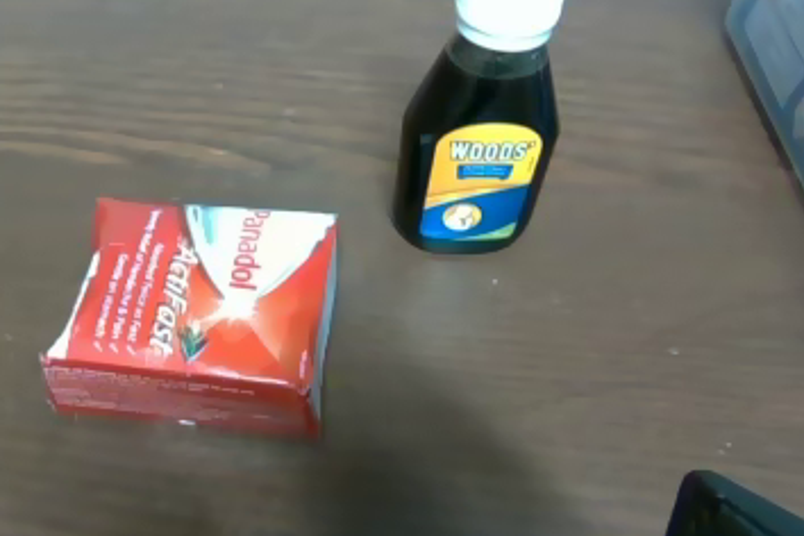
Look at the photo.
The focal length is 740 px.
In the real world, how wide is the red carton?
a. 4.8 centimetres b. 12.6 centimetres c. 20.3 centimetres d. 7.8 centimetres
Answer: d
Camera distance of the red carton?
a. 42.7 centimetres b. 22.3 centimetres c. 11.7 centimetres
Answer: b
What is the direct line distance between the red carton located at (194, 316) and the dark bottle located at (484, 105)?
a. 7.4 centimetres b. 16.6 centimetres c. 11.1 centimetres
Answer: c
